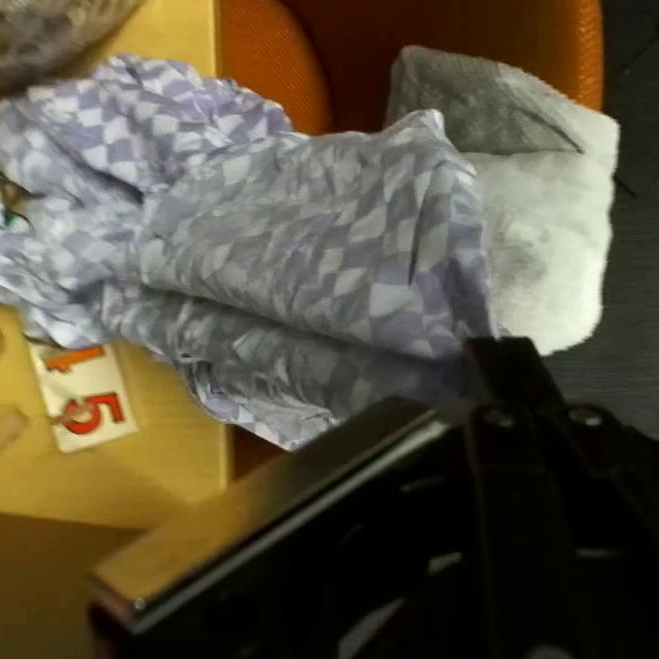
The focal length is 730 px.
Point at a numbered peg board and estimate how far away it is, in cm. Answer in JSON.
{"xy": [79, 373], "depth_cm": 50.4}
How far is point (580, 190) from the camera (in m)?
0.46
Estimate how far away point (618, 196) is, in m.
1.31
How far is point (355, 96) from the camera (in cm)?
76.3
